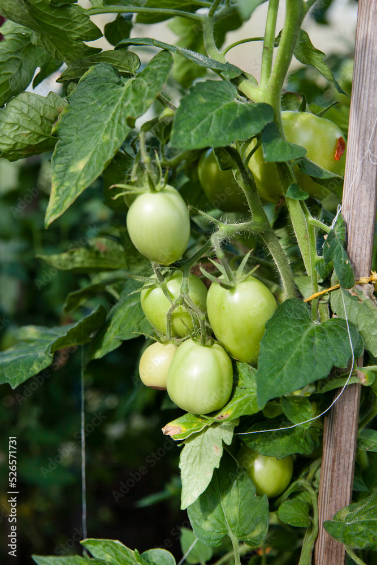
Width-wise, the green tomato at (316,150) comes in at 8.0 cm.
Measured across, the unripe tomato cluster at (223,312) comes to 10.9 cm.
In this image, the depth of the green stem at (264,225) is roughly 55.0 cm.
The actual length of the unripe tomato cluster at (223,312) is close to 25.1 cm.
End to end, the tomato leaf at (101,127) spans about 15.3 cm.
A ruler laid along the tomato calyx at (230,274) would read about 4.1 cm.
